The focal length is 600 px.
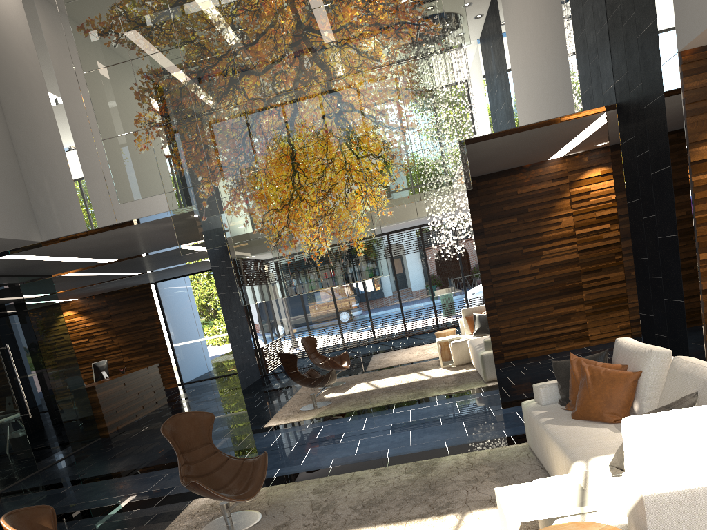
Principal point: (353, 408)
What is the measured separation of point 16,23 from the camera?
240 inches

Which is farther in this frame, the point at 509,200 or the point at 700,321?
the point at 509,200

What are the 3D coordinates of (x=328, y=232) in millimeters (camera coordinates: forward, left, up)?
(5377, 228, 1582)

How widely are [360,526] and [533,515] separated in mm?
1678

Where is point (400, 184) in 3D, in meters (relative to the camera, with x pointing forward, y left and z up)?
(5.23, -0.41, 1.96)

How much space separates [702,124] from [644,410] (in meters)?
2.43

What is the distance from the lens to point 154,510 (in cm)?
555

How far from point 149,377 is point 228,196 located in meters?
7.80

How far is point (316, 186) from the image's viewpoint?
5.30 m

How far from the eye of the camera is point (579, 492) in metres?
2.82

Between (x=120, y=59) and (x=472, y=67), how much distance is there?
3.27 meters

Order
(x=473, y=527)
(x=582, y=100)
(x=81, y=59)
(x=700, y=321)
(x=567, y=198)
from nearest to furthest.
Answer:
(x=473, y=527) < (x=700, y=321) < (x=81, y=59) < (x=582, y=100) < (x=567, y=198)

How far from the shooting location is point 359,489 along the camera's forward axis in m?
4.89

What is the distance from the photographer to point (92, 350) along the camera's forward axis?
16025 millimetres

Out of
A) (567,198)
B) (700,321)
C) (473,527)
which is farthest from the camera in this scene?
(567,198)

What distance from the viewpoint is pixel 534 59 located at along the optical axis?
574cm

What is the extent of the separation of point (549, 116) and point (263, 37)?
9.21 ft

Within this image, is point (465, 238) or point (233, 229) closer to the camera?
point (233, 229)

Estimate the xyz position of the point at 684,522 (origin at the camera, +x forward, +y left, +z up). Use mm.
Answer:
(2190, -1218, -422)

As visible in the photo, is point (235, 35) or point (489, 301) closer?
point (235, 35)

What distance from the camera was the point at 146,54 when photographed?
519 cm

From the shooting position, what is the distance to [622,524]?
252cm

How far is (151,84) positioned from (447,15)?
288 centimetres
